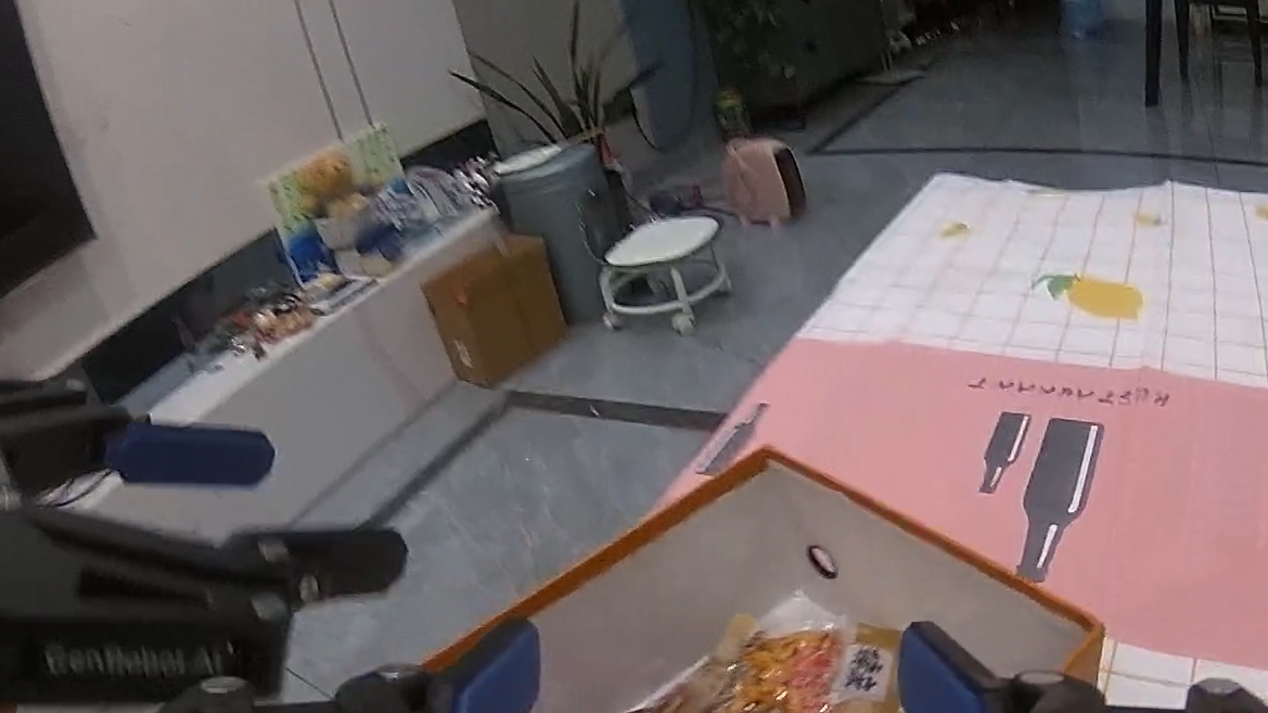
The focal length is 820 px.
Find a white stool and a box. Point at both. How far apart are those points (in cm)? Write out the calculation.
White stool: pixel (658, 246), depth ~ 172.7 cm
Box: pixel (496, 305), depth ~ 171.8 cm
Offset in the image plane ~ 37.6 cm
Depth offset = 172.7 - 171.8 = 0.9 cm
Total distance = sqrt(offset in the image plane**2 + depth offset**2) = sqrt(37.6**2 + 0.9**2) = 37.6 cm
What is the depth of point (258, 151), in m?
1.53
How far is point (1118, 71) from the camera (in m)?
3.06
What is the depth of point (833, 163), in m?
2.55
